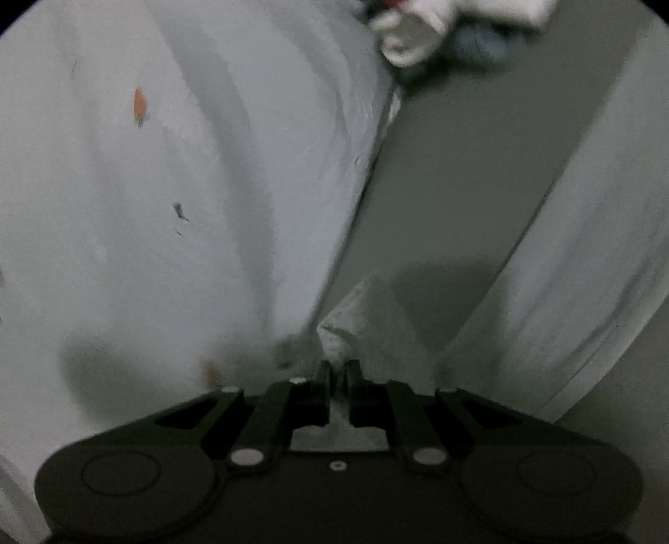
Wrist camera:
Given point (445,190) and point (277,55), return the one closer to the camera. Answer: point (445,190)
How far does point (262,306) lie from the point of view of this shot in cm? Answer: 50.7 centimetres
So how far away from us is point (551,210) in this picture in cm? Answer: 17.2 centimetres
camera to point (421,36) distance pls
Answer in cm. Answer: 24.1 centimetres
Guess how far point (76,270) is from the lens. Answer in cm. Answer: 38.3 centimetres
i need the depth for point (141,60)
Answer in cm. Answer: 30.6 centimetres
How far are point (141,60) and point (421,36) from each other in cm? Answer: 41.3 centimetres
